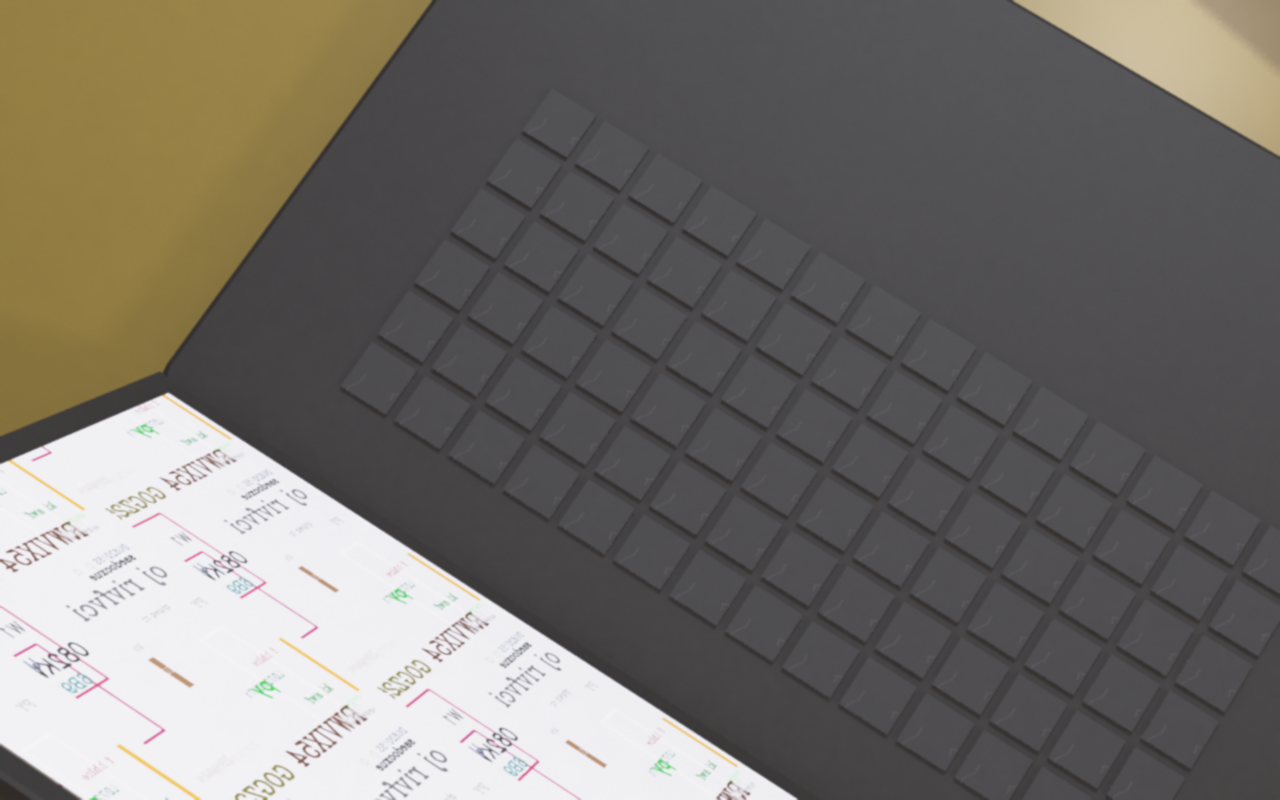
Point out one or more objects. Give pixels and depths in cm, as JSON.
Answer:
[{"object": "laptop", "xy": [690, 438], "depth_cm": 79.8}]

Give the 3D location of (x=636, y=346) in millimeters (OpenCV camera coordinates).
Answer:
(-1, -16, 805)

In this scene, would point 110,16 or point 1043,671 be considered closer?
point 1043,671

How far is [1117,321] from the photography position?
80.7 cm

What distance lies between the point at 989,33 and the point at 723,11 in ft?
0.27

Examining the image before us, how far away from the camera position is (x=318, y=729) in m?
0.67

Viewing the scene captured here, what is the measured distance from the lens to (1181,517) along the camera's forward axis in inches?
31.07

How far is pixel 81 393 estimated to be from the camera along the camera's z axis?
816mm

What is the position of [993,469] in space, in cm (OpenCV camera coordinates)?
(10.2, 2.0, 79.3)

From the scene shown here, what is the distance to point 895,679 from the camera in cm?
77.7

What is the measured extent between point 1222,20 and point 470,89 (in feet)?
0.76

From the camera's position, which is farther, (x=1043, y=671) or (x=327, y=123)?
(x=327, y=123)

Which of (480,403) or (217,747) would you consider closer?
(217,747)

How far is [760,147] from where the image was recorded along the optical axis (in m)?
0.82

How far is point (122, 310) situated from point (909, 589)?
248 mm

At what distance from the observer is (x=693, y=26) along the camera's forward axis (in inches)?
32.82

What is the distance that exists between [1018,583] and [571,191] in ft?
0.57

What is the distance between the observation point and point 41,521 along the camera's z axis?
691mm
